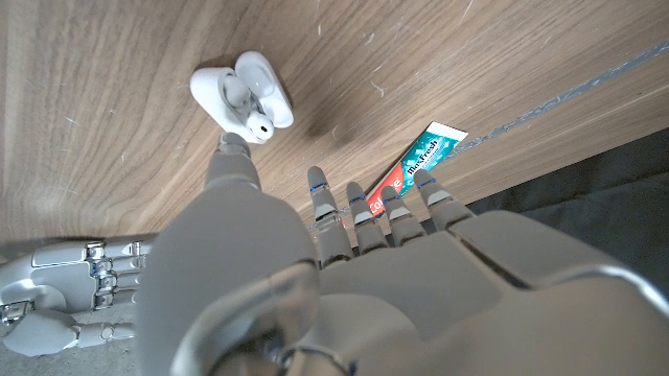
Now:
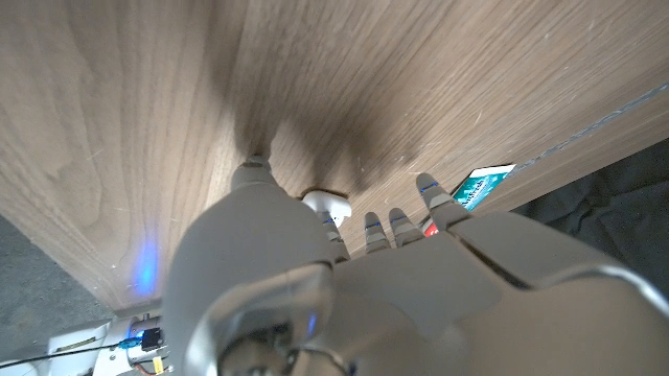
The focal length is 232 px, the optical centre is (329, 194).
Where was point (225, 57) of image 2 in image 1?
out of view
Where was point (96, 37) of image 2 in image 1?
out of view
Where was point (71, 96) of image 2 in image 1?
out of view
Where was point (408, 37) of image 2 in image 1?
out of view
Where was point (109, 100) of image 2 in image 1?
out of view
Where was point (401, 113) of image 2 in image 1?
out of view
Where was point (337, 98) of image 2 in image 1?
out of view
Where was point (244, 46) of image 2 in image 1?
out of view
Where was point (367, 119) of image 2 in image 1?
out of view
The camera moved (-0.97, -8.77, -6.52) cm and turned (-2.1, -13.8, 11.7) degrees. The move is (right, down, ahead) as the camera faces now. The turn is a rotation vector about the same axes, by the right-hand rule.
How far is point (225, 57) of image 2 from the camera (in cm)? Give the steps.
Match in image 1: out of view, so can't triangulate
Depth ≈ 9.4 cm
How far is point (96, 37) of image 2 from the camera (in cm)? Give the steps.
Match in image 1: out of view, so can't triangulate
Depth ≈ 7.8 cm
